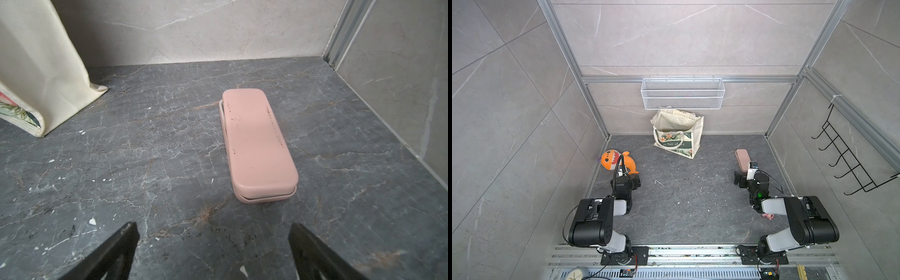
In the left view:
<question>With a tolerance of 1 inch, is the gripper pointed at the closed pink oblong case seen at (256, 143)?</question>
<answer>nope</answer>
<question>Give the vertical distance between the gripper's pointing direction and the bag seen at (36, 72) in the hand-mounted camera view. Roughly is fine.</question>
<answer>up 3 inches</answer>
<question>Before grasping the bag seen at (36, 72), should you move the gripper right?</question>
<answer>nope</answer>
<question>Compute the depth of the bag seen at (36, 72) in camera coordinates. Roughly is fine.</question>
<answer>9 inches</answer>
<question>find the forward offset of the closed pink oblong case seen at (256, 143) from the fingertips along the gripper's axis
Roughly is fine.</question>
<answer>4 inches</answer>
